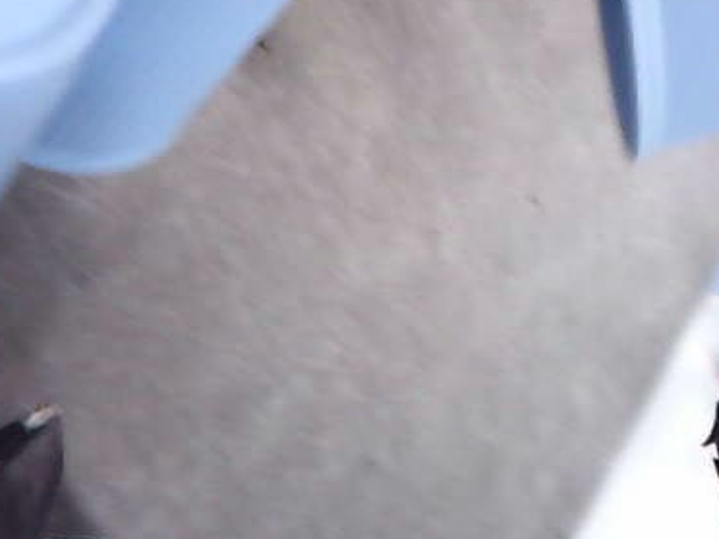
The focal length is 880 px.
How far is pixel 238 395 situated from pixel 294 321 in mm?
36

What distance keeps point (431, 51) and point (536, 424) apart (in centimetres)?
17.7

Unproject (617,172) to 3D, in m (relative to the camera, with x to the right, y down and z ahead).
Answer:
(0.147, -0.055, 0.494)

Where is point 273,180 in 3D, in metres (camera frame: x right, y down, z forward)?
(-0.032, -0.033, 0.324)

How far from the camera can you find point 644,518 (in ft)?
1.40

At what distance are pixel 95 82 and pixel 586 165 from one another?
1.095 ft

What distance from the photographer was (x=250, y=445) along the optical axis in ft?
0.95

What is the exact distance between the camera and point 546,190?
44.1 cm

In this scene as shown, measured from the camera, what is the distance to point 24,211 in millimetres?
259

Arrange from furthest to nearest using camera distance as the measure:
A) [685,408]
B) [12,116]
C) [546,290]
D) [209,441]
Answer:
[685,408] → [546,290] → [209,441] → [12,116]

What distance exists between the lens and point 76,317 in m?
0.26

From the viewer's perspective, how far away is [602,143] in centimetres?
49.0

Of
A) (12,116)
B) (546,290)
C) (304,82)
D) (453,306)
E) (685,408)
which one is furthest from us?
(685,408)

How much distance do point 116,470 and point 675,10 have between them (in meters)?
0.19

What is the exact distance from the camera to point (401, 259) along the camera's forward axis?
1.177 feet

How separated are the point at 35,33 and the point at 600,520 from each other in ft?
1.19

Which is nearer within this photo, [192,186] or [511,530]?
[192,186]

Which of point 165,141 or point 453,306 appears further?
point 453,306

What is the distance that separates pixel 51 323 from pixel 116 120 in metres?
0.07

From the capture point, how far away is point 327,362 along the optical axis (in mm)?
320

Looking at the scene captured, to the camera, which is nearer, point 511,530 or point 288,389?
point 288,389

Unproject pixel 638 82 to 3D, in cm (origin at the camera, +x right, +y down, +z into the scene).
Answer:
(5.3, -3.6, 16.4)

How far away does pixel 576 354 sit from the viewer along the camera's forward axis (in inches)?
16.68
